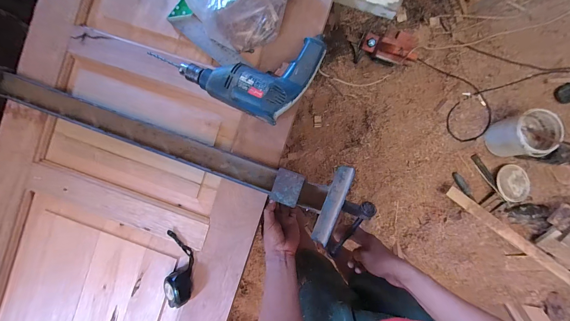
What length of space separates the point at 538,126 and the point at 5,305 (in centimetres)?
204.1

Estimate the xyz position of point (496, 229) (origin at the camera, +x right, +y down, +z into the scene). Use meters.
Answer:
(1.089, 0.353, 1.258)

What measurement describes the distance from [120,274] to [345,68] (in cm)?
129.3

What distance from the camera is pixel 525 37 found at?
1.318 m

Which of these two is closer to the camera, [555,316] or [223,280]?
[223,280]

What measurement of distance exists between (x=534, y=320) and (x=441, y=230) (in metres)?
0.628

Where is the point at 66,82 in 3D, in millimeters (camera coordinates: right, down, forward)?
(-480, -171, 538)

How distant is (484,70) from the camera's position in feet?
4.316

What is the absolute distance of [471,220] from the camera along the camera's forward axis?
1.250 meters

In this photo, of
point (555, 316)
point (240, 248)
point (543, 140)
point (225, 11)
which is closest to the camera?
point (225, 11)

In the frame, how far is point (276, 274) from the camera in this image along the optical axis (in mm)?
456

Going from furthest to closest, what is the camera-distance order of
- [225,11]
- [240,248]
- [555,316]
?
[555,316] > [240,248] > [225,11]

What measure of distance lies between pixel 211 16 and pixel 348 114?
3.248ft

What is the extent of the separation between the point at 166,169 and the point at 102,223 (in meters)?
0.197

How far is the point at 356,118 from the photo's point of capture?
130.7cm

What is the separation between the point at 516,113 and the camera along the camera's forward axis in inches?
51.75

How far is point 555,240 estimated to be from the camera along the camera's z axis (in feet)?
4.068

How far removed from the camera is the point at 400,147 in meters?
1.282

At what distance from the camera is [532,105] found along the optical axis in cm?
132.4

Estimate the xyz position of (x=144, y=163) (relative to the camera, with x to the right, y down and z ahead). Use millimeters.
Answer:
(-299, 5, 521)

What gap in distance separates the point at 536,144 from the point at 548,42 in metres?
0.579

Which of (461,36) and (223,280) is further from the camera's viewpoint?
(461,36)

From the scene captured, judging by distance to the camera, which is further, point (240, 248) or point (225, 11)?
point (240, 248)
